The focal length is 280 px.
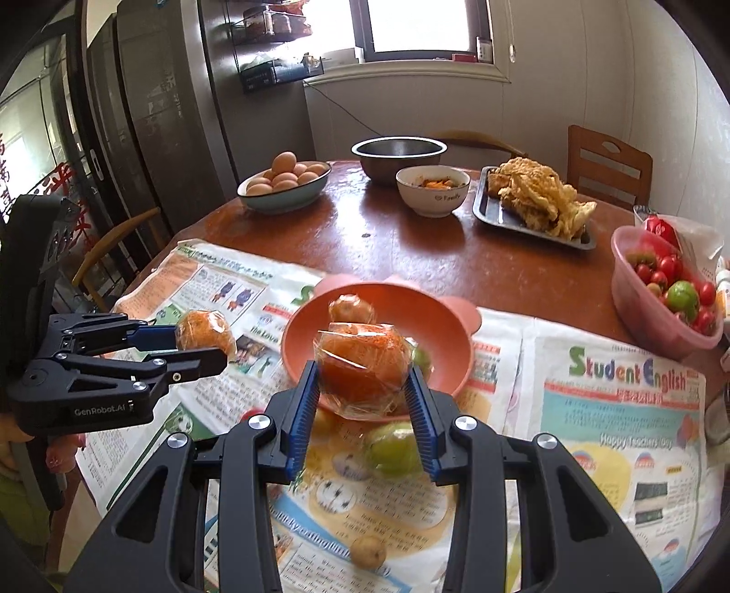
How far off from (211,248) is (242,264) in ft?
0.312

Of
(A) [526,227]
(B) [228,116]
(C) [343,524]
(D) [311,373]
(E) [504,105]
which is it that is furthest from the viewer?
(E) [504,105]

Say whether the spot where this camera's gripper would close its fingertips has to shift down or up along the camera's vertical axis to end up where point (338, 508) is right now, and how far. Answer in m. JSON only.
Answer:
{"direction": "down", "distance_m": 0.105}

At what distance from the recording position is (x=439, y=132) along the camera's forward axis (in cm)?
102.9

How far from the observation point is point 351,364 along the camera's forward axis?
3.99 inches

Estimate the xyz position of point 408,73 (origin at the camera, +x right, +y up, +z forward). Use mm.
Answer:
(194, 955, 874)

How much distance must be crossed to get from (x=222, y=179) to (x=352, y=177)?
1.605ft

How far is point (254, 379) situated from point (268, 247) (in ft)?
0.742

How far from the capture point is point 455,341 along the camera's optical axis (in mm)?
222

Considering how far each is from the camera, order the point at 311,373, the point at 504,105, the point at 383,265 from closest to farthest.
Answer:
1. the point at 311,373
2. the point at 383,265
3. the point at 504,105

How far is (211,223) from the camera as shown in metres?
0.500

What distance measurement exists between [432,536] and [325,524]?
0.238ft

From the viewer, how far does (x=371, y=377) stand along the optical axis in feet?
0.325

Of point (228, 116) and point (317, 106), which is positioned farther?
point (317, 106)

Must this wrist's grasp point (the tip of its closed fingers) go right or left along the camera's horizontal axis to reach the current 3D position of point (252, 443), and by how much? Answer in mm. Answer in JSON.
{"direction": "left", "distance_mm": 32}

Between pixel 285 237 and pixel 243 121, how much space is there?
2.285 feet

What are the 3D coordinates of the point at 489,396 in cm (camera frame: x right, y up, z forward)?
(10.3, -7.7, 19.9)

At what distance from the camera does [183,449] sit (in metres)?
0.060

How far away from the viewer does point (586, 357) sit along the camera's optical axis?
0.197 metres

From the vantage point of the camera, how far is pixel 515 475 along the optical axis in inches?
2.47

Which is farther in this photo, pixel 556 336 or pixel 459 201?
pixel 459 201

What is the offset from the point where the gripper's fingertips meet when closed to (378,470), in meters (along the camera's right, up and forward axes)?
(0.009, -0.064, 0.015)

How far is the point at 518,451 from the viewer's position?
0.222 feet

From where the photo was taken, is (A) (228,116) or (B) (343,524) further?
(A) (228,116)

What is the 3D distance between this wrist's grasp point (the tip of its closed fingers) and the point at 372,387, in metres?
0.030

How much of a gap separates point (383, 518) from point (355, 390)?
121mm

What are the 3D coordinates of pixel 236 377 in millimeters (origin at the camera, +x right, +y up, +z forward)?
(-117, -71, 237)
